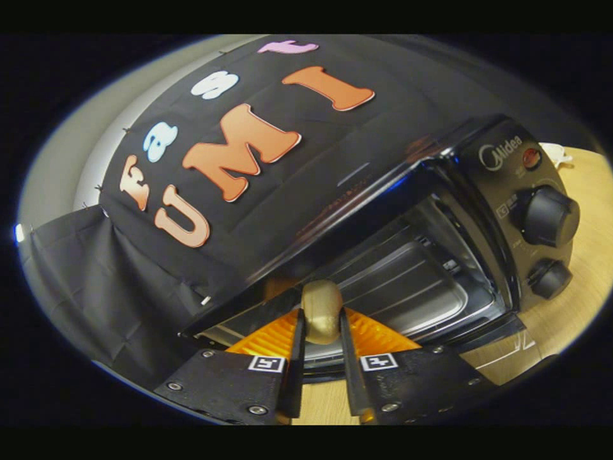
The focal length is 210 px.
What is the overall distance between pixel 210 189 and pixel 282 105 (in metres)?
0.469

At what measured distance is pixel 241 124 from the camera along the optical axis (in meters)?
0.632

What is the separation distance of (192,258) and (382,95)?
4.048ft

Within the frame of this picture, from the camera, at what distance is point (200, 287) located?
119.8cm

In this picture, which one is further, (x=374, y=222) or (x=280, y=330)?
(x=280, y=330)

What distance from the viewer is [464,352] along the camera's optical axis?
98 millimetres

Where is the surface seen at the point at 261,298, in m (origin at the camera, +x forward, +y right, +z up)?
(0.122, -0.029, -0.049)

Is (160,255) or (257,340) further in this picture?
(160,255)

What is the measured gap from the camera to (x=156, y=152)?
2.363ft

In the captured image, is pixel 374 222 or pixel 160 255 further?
pixel 160 255

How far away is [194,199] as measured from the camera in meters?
0.824

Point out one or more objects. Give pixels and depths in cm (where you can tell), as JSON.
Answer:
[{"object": "food", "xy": [322, 310], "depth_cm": 13.0}, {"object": "door", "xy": [409, 288]}, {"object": "toaster oven", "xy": [417, 255]}]

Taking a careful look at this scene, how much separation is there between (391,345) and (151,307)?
1423 mm

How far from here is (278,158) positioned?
0.689 metres

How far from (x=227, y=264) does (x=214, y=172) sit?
54.1 cm

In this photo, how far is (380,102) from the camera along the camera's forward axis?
528 millimetres

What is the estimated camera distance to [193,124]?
2.123 feet

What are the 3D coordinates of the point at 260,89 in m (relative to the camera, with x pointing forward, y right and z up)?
(0.556, -0.172, 0.564)
